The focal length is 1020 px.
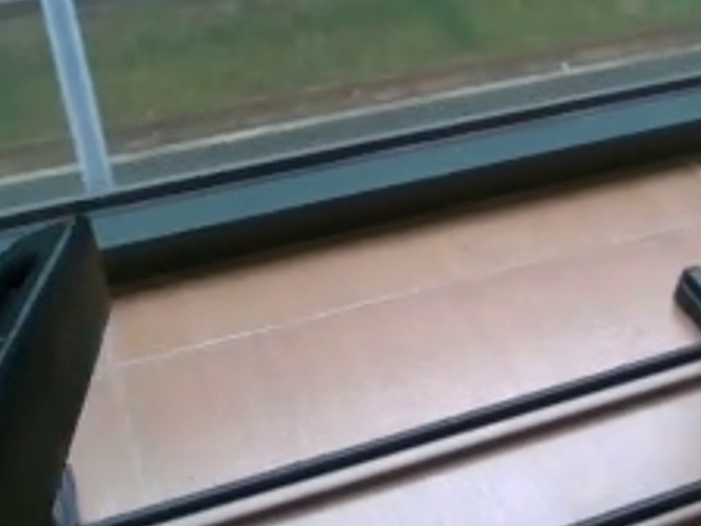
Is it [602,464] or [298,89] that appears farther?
[298,89]

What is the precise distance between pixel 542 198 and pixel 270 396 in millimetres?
488

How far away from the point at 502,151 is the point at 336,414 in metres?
0.46

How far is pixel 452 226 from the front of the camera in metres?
1.32

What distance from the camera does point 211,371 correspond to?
1.14 meters

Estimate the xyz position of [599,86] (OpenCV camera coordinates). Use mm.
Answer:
(352, -250, 1425)

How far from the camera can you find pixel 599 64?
1.40m

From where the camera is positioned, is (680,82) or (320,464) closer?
(320,464)

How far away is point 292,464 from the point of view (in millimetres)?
996

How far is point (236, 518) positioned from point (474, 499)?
23.1cm

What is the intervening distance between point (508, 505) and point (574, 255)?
0.40 m

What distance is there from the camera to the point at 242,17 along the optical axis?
47.06 inches

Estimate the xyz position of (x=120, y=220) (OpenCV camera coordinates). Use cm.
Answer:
(-27.4, -5.1, 125.0)

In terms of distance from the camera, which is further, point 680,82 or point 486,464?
point 680,82

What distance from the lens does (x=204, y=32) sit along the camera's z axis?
1192 mm

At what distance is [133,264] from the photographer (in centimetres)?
123.5

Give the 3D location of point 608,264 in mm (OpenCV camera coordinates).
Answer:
(323, 2, 1256)

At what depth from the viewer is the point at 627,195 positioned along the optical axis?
136.6 centimetres

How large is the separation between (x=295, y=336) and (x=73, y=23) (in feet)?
1.38

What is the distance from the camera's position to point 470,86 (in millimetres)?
1357

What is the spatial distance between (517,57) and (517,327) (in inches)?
15.40
